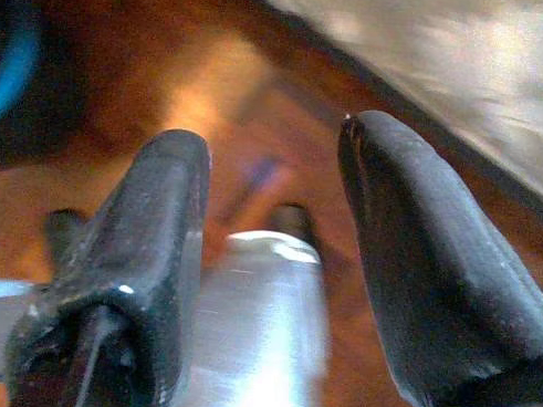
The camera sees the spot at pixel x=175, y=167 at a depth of 3 inches.
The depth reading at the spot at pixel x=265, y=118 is 26 inches.
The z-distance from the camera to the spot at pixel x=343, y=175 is 4 inches.
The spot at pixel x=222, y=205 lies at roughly 26 inches from the camera.
